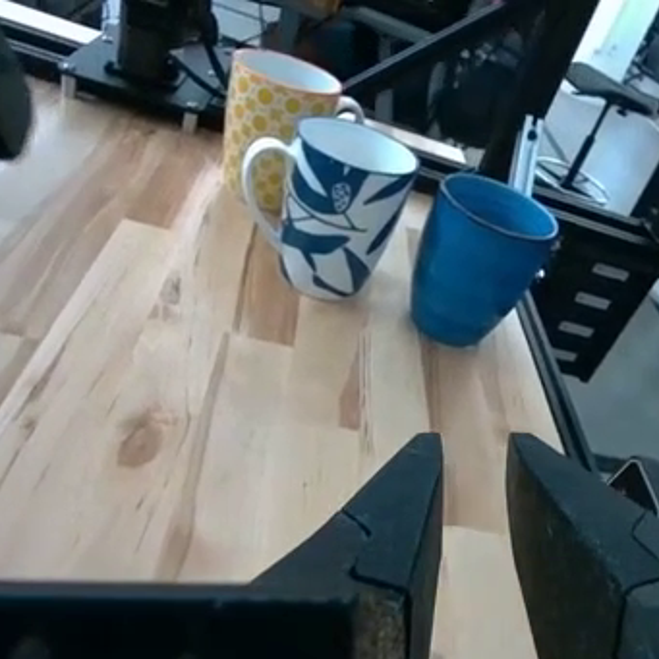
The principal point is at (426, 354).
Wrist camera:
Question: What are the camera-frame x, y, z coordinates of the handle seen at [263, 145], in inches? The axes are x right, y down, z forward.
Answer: (-4.0, -5.1, 15.5)

